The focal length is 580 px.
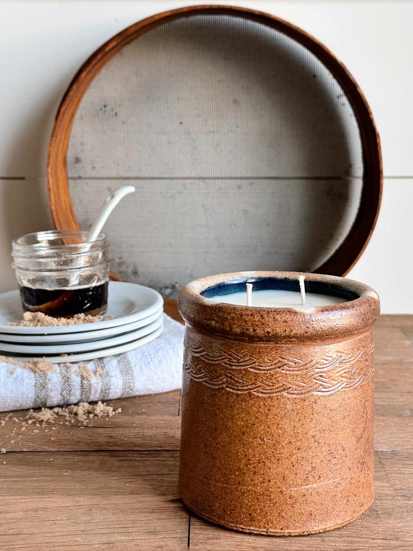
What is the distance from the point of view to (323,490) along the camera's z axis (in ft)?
1.14

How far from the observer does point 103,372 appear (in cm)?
56

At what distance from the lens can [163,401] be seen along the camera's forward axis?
1.87 feet

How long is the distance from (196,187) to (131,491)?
1.61ft

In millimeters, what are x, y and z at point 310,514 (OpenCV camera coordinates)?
(61, 141, 348)

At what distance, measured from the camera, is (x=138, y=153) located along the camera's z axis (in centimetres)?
81

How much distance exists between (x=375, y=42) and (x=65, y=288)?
1.79ft

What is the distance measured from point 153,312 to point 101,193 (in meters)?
0.27

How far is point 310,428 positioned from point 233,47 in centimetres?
59

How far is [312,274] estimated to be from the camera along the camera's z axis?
416mm

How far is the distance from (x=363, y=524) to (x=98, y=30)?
710 millimetres

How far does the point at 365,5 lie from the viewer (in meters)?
0.80

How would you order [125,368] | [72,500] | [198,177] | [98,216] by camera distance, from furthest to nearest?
[198,177] → [98,216] → [125,368] → [72,500]

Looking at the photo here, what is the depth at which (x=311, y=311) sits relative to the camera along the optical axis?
0.33 metres

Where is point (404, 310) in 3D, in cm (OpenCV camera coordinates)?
(30, 5, 88)

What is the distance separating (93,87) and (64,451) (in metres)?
0.51

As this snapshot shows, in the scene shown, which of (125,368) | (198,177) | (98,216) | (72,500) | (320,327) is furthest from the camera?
(198,177)

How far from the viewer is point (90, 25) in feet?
2.64

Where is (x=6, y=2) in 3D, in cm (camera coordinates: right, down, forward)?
(-28, -38, 80)

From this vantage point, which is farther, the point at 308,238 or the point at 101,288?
the point at 308,238

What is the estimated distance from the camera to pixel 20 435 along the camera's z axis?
50 cm

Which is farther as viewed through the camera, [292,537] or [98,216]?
[98,216]
